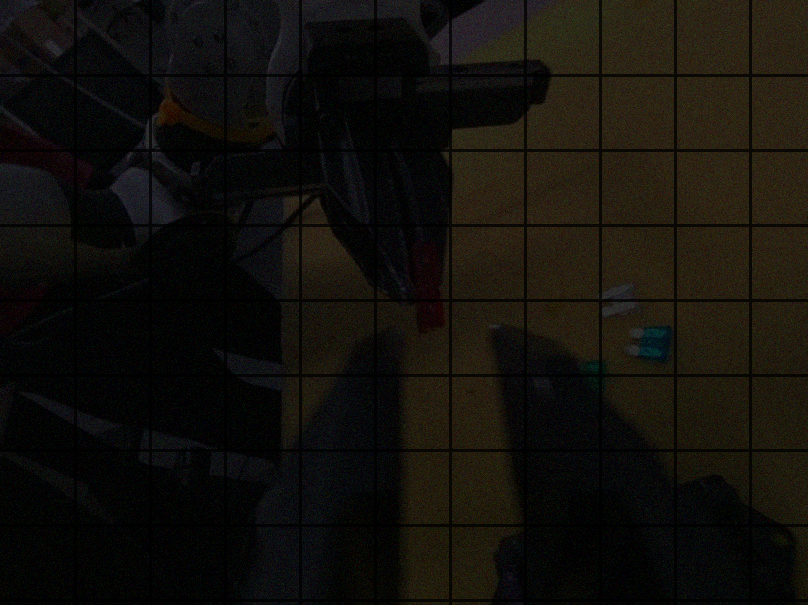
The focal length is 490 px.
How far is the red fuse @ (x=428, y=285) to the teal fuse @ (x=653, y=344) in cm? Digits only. 16.3
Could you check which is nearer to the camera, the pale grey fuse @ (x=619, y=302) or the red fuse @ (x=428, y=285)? red fuse
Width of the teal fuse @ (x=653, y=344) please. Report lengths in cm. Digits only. 2.0
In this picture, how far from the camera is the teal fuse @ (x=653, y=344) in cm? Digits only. 22.8
